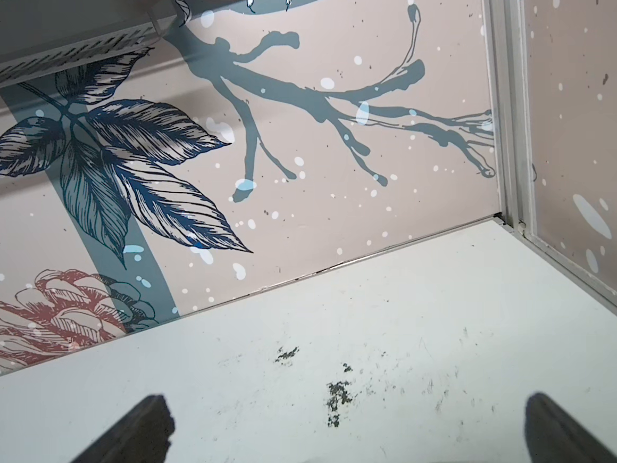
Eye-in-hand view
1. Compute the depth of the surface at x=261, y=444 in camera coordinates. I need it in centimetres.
Approximately 34.4 centimetres.
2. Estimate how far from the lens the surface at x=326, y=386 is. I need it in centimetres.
Approximately 37.3 centimetres.
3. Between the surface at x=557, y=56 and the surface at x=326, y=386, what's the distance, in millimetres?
Approximately 429 millimetres.
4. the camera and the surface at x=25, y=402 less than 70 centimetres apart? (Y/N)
Y.
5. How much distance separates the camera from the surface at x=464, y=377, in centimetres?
Approximately 32.7 centimetres.
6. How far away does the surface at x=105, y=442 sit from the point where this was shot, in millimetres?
Approximately 83 millimetres.
